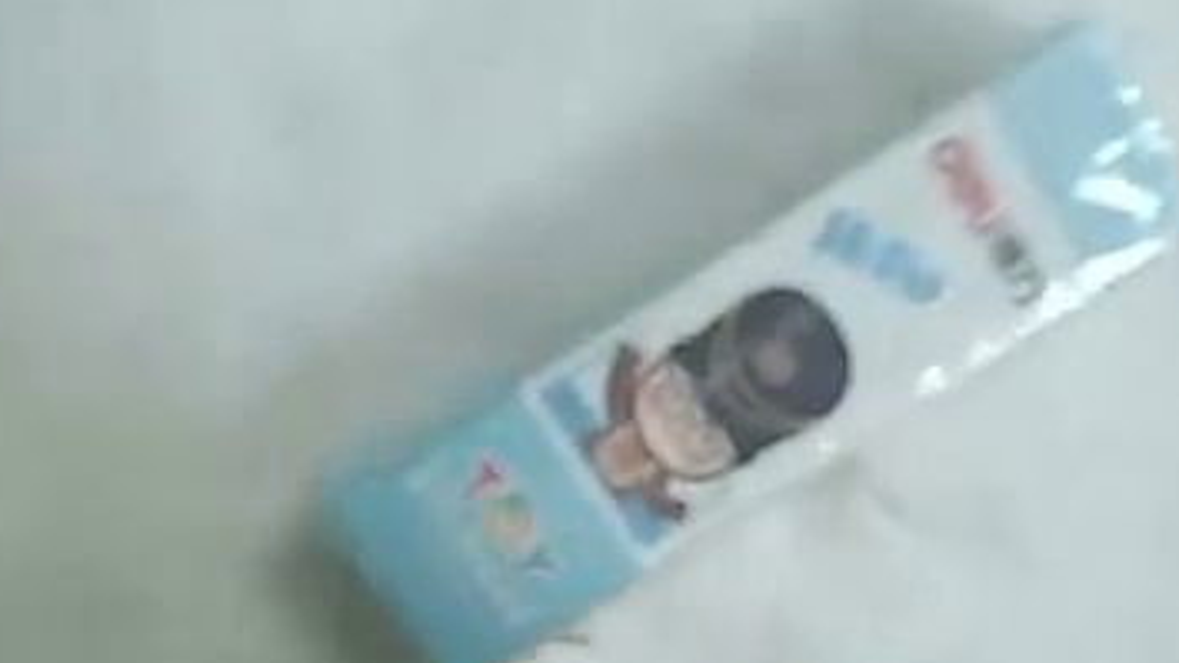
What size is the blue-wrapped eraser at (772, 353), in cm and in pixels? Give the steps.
True size ≈ 7.7 cm
Edges: (379, 591), (1157, 121)
Apparent size = √((1157 - 379)² + (591 - 121)²) = 909 px
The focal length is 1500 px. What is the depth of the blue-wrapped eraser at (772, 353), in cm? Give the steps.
Distance = focal length × true size / apparent size = 1500 × 7.7 / 909 = 12.7 cm
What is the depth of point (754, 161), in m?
0.134
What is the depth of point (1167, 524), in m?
0.140
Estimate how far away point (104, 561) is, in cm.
14.5
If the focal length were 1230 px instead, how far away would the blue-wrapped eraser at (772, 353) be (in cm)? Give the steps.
Distance = focal length × true size / apparent size = 1230 × 7.7 / 909 = 10.4 cm
